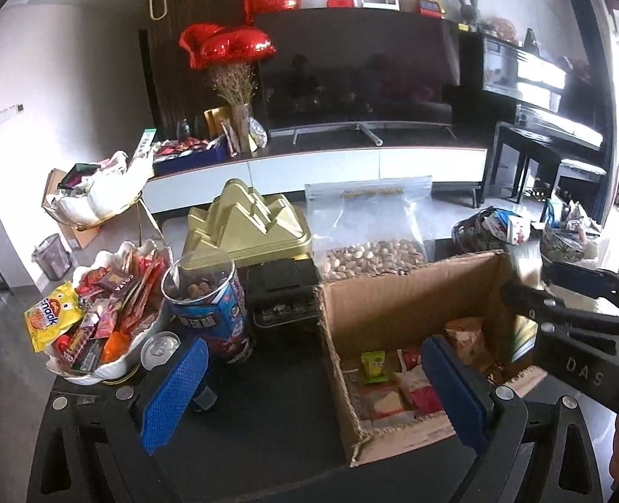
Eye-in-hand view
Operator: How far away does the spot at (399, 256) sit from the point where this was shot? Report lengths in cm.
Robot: 45 cm
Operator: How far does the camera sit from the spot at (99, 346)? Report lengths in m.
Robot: 0.25 m
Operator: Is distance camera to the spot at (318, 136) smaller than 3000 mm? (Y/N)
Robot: Y
